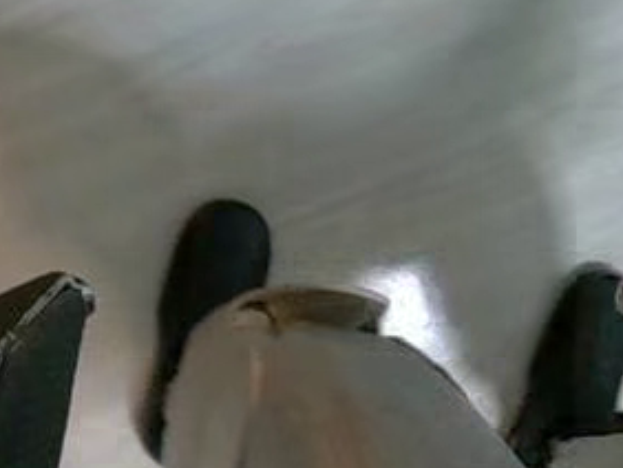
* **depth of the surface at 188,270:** 55.9 centimeters
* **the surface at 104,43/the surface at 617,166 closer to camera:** the surface at 104,43
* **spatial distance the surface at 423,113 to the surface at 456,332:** 15.4 centimeters
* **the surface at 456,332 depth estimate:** 62.9 centimeters
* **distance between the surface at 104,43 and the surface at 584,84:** 32.3 centimeters
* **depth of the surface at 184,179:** 57.5 centimeters
